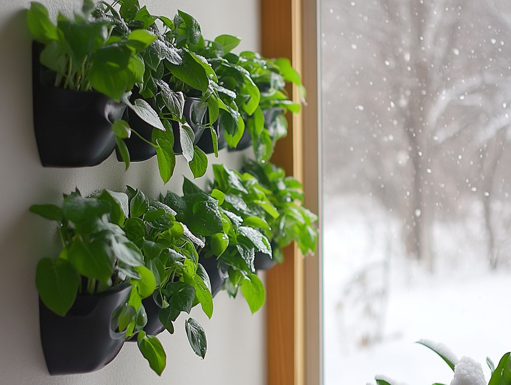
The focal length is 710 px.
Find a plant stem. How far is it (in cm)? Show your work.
Position in the image: (68, 72)
Endpoints: (65, 88), (71, 57)
Span in pixels = √((71 - 65)² + (88 - 57)²) = 32 px
Real span ≈ 4.5 cm
Distance = focal length × real span / span in pixels = 710 × 4.5 / 32 = 99.8 cm
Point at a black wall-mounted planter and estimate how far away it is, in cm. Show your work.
Position in the image: (71, 121)
Endpoints: (32, 46), (100, 162)
Span in pixels = √((100 - 32)² + (162 - 46)²) = 134 px
Real span ≈ 19.7 cm
Distance = focal length × real span / span in pixels = 710 × 19.7 / 134 = 104.4 cm
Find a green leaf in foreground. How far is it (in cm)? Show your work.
Position in the image: (57, 284)
Endpoints: (50, 258), (64, 315)
Span in pixels = √((64 - 50)² + (315 - 258)²) = 59 px
Real span ≈ 8.2 cm
Distance = focal length × real span / span in pixels = 710 × 8.2 / 59 = 98.7 cm
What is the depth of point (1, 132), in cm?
99.8
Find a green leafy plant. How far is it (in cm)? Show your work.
Position in the image: (97, 263)
Endpoints: (64, 199), (159, 374)
Span in pixels = √((159 - 64)² + (374 - 199)²) = 199 px
Real span ≈ 28.1 cm
Distance = focal length × real span / span in pixels = 710 × 28.1 / 199 = 100.3 cm
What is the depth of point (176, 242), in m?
1.16
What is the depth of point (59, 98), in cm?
101.4
